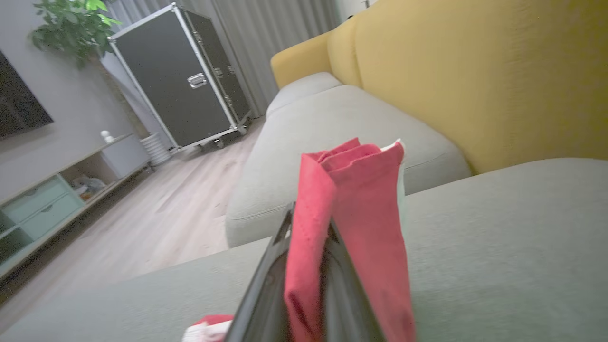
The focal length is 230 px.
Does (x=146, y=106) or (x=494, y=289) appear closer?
(x=494, y=289)

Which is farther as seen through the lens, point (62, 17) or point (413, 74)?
point (62, 17)

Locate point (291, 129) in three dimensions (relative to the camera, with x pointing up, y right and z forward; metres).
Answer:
(0.212, -0.044, 0.824)

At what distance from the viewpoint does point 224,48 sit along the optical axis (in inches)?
117.30

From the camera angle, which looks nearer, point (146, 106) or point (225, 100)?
point (225, 100)

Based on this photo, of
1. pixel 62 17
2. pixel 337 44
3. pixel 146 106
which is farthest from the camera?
pixel 146 106

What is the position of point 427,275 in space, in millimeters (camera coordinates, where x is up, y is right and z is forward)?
(-78, 113, 213)

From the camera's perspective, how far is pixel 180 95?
88.52 inches

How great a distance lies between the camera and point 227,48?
298.7 centimetres

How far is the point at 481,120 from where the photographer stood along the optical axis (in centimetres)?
43.0

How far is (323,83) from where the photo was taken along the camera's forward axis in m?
1.642

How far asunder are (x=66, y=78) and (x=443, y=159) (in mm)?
3443

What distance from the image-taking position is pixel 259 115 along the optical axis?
3.393m

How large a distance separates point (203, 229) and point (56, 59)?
270.0cm

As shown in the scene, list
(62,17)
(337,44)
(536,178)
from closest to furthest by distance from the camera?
(536,178) → (337,44) → (62,17)

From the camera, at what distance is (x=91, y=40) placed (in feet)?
7.668

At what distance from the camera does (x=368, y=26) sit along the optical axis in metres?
0.952

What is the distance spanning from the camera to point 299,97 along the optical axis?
1.505 metres

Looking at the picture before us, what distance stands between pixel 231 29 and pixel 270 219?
3292 mm

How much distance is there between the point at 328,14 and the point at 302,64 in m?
1.091

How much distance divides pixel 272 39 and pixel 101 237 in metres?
2.820

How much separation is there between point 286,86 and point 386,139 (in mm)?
1998

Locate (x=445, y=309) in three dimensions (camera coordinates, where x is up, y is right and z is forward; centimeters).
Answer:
(-9.5, 11.2, 18.3)
